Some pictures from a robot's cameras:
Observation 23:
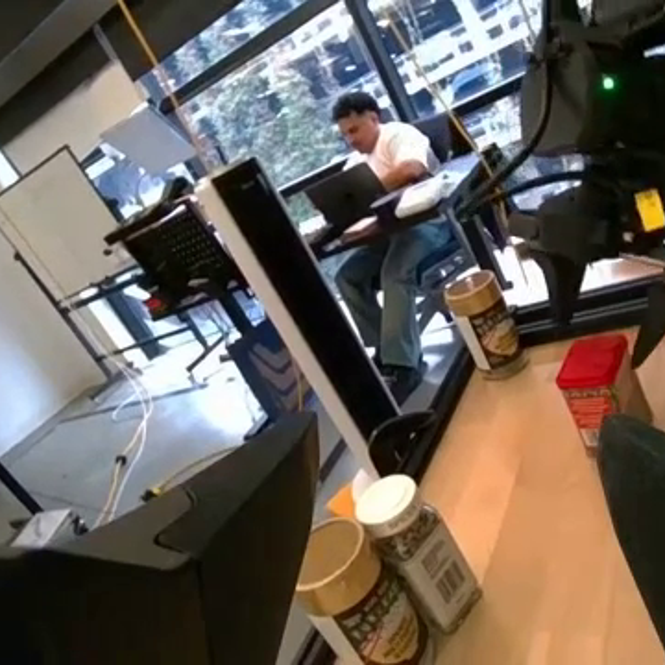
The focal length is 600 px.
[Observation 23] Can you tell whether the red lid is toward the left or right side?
Right
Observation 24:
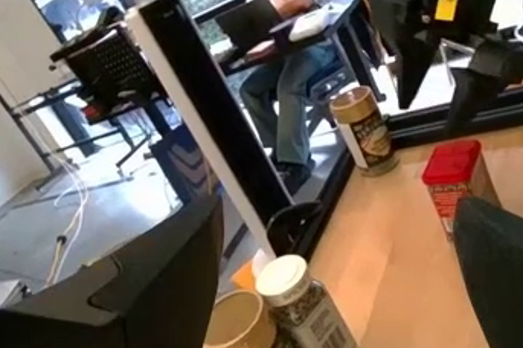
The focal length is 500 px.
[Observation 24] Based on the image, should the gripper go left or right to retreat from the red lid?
Left
